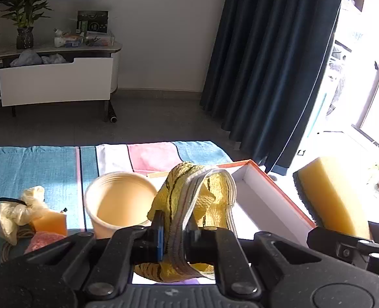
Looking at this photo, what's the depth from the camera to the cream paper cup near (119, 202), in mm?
287

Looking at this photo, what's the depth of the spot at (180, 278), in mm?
118

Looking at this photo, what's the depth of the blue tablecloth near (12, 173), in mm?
366

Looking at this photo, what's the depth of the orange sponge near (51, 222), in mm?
267

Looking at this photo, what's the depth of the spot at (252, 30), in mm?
1202

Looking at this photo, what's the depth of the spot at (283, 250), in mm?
81

